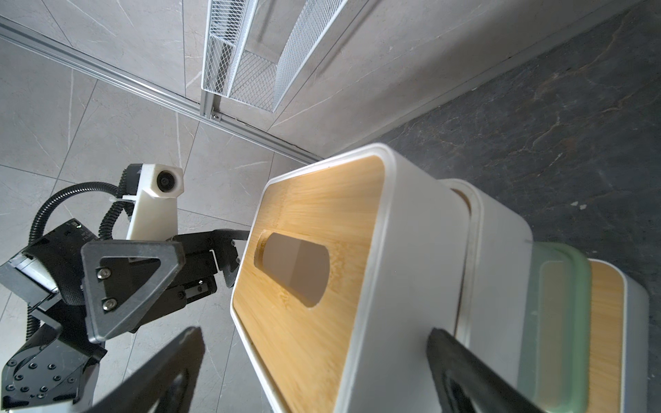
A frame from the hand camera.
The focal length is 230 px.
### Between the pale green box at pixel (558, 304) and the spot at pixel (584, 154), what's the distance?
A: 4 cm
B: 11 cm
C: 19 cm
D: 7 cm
C

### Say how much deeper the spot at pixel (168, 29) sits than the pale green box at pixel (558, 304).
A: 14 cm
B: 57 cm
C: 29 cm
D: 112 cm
C

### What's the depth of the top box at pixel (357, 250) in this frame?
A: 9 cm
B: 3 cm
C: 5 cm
A

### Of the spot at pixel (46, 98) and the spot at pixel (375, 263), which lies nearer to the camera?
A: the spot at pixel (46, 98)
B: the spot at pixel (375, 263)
B

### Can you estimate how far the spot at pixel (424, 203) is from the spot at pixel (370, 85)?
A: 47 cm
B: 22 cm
A

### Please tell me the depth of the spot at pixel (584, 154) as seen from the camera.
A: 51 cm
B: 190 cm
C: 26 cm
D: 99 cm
C

